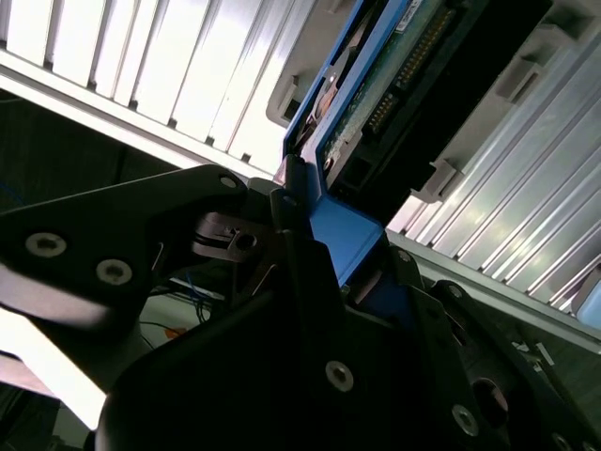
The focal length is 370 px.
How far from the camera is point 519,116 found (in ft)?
1.205

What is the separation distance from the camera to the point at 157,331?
140.9 cm

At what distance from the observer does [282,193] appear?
0.119 meters

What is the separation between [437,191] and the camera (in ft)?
1.234

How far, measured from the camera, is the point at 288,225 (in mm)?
104

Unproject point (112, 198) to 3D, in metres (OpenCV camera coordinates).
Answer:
(-0.043, -0.006, 0.085)

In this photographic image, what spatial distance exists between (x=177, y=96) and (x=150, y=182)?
0.296 meters

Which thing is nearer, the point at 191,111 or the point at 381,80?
the point at 381,80

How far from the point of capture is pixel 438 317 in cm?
9.5

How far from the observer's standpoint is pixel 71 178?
4.249ft

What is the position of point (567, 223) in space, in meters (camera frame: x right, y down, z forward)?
(0.312, -0.001, 0.428)

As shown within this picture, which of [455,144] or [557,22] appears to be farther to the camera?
[455,144]

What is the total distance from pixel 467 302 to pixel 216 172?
0.290ft

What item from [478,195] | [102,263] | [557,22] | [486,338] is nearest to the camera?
[102,263]

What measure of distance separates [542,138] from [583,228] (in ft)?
0.449

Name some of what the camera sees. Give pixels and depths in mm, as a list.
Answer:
- disk (406, 58): 111 mm

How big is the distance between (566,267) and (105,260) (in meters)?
0.541

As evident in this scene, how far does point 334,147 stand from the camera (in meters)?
0.144
